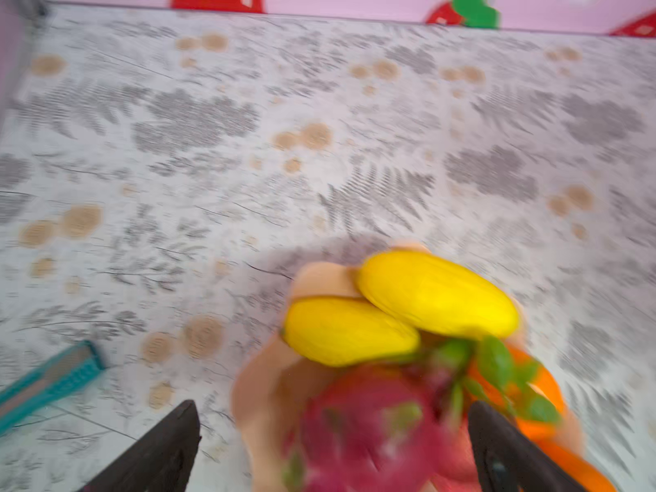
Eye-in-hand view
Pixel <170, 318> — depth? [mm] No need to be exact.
263 mm
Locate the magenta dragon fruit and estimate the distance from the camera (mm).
<362, 425>, 159 mm
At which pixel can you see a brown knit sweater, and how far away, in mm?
Not in view
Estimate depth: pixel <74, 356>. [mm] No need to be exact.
235 mm
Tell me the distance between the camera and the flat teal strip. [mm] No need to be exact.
223 mm
